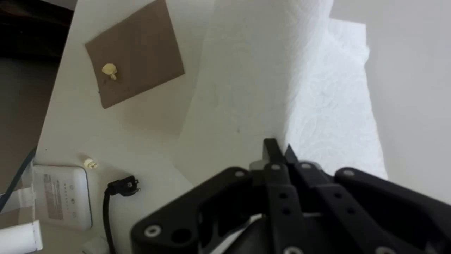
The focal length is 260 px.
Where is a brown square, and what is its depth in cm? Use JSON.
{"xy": [141, 53], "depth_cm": 36.1}
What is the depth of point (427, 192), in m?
0.224
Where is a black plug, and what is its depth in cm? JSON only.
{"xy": [124, 186], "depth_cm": 38.0}
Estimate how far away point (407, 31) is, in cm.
22.0
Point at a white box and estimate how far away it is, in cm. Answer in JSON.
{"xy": [65, 197], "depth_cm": 46.8}
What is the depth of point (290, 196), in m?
0.097
